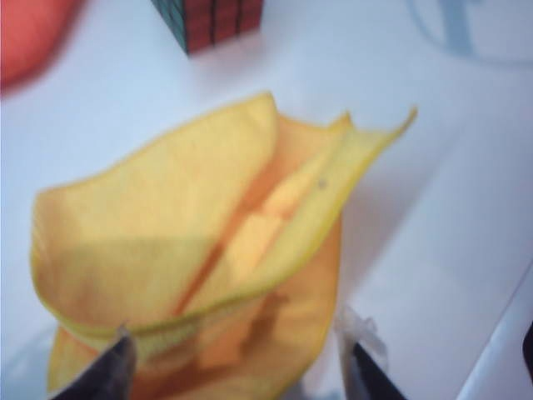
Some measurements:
What's the straight-line gap from fingertip to the rag located at (209, 249)?
Roughly 9.1cm
